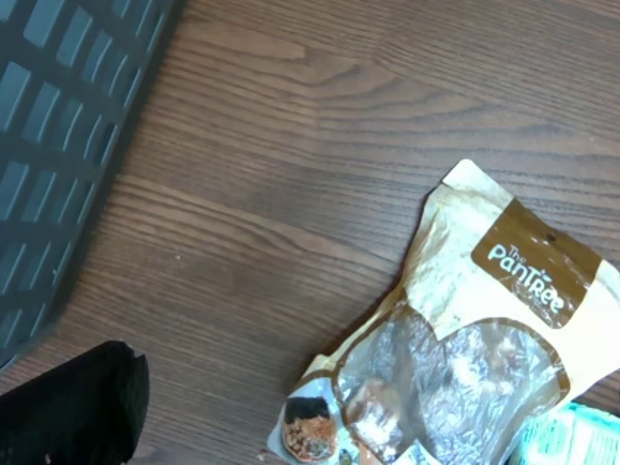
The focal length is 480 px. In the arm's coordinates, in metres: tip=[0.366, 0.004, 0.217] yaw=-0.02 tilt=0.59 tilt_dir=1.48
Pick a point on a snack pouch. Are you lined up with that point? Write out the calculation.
Snack pouch: at (511, 318)
Going straight down, the gripper lands at: (350, 296)
Error right in the picture ≈ 0.095 m
Error up in the picture ≈ -0.010 m
Picture right, in the arm's axes = (cos(yaw), sin(yaw)) = (cos(-0.02), sin(-0.02)) = (1.000, -0.020)
Picture up, in the arm's axes = (-sin(yaw), cos(yaw)) = (0.020, 1.000)
Move = error right × picture right + error up × picture up = 0.095 × (1.000, -0.020) + (-0.010) × (0.020, 1.000) = (0.095, -0.012) m
New position = tip + move = (0.366, 0.004) + (0.095, -0.012) = (0.461, -0.008) m
Length of the move = √(0.095² + (-0.012)²) = 0.096 m
Lined up (within 0.02 m)? 0.096 ≥ 0.02, so no
